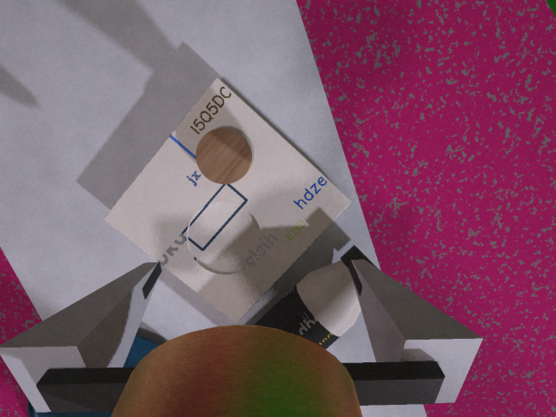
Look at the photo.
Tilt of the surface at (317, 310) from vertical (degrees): 63
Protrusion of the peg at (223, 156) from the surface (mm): 9
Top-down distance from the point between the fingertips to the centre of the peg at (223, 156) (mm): 61
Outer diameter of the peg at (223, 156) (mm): 34
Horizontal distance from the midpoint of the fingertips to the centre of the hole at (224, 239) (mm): 24
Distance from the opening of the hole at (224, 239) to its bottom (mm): 3
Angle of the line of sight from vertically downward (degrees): 10
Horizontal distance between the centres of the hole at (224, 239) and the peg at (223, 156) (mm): 55
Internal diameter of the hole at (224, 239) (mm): 52
